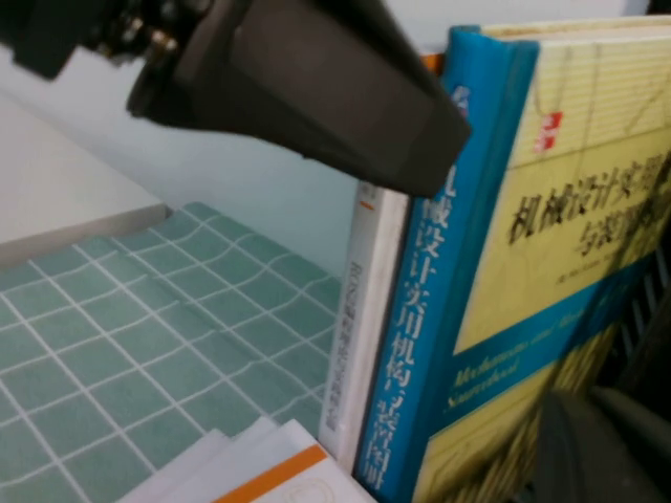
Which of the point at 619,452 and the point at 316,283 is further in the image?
the point at 316,283

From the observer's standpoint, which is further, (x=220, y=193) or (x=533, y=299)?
(x=220, y=193)

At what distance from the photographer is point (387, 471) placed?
0.835 feet

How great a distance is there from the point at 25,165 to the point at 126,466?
481mm

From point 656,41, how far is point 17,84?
0.902 meters

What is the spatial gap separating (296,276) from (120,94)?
1.108ft

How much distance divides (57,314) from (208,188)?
24.6cm

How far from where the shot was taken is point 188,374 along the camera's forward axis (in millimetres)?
461

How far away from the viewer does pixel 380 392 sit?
241 millimetres

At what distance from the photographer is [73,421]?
0.409 meters

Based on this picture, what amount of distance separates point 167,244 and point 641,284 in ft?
1.405

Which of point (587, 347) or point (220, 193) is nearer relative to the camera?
point (587, 347)

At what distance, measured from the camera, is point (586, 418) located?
0.099 meters

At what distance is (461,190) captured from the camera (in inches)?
7.60

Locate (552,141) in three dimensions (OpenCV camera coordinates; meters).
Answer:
(0.073, -0.038, 0.207)

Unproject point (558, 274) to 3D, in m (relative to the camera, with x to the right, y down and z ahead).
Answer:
(0.095, 0.006, 0.263)

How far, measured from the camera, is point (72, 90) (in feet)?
2.685

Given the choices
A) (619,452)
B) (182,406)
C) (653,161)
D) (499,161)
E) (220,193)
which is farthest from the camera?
(220,193)

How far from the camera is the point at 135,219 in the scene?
688mm

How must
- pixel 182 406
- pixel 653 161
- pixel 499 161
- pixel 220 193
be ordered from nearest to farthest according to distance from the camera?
pixel 499 161, pixel 653 161, pixel 182 406, pixel 220 193

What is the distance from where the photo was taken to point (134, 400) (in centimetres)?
43.1

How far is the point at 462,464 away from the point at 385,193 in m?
0.157

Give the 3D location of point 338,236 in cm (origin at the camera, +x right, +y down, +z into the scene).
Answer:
(1.0, -2.1, 59.6)
